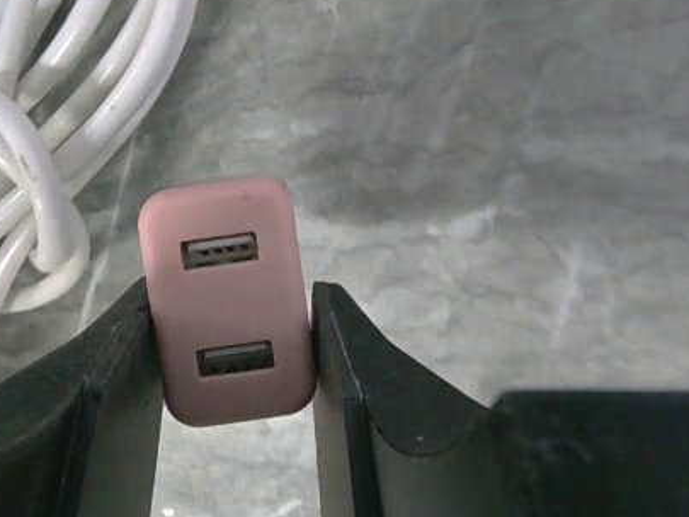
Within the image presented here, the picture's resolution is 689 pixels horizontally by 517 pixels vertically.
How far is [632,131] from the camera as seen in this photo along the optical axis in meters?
0.173

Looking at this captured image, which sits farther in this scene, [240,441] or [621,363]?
[240,441]

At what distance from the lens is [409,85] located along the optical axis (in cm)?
18.1

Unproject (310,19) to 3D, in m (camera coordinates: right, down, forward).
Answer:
(-0.009, -0.060, 0.182)

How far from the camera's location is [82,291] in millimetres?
223

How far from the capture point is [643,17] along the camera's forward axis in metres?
0.165

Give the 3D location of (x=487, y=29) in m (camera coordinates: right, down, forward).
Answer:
(0.033, -0.054, 0.173)

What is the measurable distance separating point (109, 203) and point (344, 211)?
71mm

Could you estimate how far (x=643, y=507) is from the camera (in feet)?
0.106

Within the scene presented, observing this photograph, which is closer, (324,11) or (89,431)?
(89,431)

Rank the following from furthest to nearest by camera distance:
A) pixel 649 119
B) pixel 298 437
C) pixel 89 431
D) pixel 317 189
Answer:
pixel 298 437, pixel 317 189, pixel 649 119, pixel 89 431

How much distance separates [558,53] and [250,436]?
137 mm

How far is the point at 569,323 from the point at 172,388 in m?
0.108

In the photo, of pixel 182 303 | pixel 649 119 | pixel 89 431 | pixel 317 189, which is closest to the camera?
pixel 89 431

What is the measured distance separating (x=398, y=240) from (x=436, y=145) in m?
0.027

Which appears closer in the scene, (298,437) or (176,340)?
(176,340)

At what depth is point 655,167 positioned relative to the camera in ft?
0.572

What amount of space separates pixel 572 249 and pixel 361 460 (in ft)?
0.424

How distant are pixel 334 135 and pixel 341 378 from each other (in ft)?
0.347

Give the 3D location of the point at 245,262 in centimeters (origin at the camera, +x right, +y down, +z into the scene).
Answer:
(-1.6, 0.1, 12.1)

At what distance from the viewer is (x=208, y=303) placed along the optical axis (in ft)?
0.395

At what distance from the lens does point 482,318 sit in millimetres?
195

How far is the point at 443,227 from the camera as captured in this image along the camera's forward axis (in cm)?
19.0
